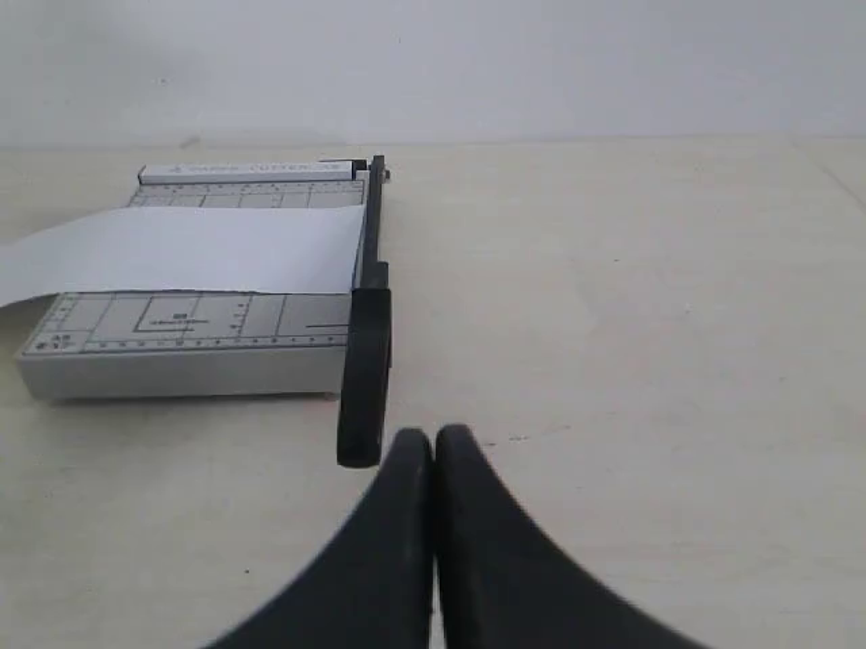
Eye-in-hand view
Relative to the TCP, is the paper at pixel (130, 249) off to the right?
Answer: No.
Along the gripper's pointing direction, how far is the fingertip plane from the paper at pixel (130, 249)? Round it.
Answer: 33 centimetres.
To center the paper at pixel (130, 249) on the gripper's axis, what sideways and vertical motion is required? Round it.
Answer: Left by 20 centimetres, down by 5 centimetres.
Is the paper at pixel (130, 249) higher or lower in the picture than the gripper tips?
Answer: Higher.
